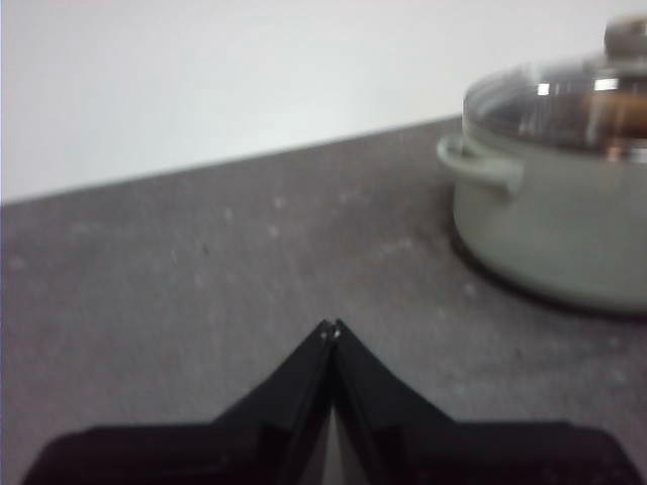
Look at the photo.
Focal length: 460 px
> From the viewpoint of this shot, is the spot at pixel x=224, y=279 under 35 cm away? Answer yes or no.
No
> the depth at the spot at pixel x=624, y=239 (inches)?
11.4
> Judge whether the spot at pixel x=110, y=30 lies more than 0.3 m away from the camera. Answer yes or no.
Yes
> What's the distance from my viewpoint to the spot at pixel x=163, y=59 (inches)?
25.5
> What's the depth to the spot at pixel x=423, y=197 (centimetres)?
54.3
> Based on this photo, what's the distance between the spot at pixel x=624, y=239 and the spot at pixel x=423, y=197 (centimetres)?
27.0
